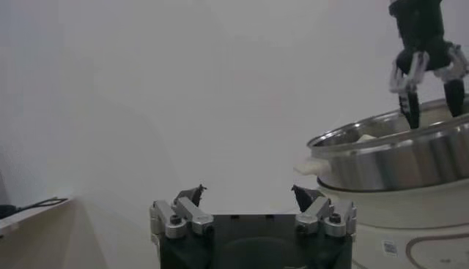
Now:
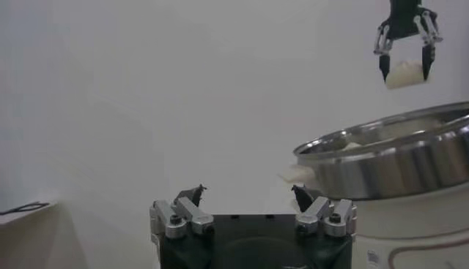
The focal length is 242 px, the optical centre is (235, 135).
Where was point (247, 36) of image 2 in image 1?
[256, 30]
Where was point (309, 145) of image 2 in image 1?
[322, 137]
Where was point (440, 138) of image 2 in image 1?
[458, 129]
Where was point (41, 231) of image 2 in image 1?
[60, 225]
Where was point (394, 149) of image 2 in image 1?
[411, 141]
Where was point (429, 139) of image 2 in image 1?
[448, 130]
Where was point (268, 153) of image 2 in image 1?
[279, 147]
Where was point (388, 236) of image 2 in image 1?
[404, 227]
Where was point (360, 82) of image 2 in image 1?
[371, 74]
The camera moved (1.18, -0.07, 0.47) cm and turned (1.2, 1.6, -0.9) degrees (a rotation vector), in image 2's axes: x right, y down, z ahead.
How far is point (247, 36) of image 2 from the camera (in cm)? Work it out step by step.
In image 1: (256, 30)
Lens distortion: small
Corrected for the turn = (256, 30) rotated by (-1.2, -1.6, 0.9) degrees = (251, 36)
Parallax in x = 251 - 247 = 4 px, too small to triangulate
Estimated depth ≈ 71.4 cm
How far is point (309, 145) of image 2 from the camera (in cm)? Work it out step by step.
In image 1: (322, 137)
Lens distortion: small
Corrected for the turn = (322, 137) rotated by (-1.2, -1.6, 0.9) degrees = (314, 143)
Parallax in x = 314 - 309 = 5 px, too small to triangulate
Estimated depth ≈ 50.5 cm
